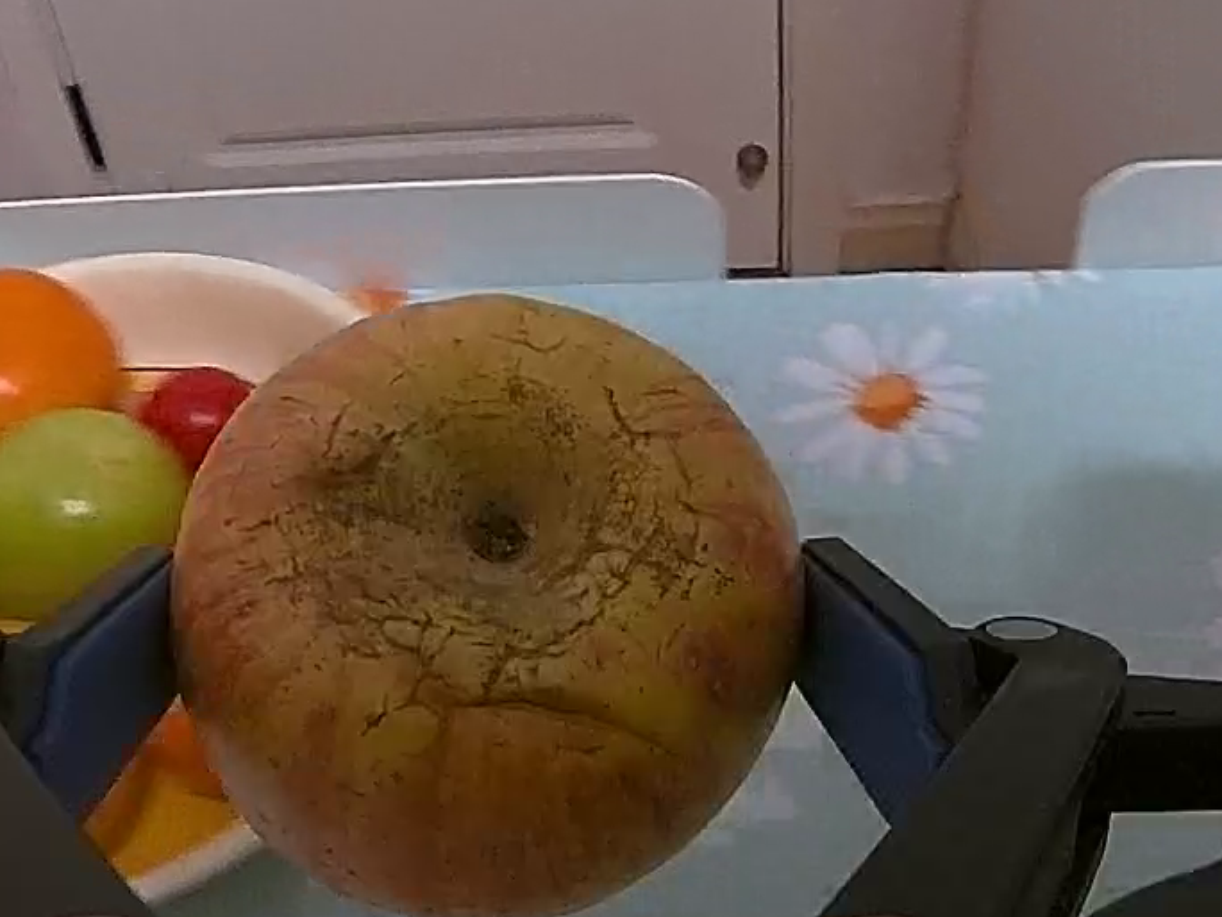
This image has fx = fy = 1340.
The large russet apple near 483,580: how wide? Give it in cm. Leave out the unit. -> 6.2
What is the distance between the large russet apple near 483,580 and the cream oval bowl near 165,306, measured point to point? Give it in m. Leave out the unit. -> 0.254
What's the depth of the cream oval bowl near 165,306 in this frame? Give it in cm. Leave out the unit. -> 35.9
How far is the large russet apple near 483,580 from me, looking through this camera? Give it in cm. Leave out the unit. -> 12.1
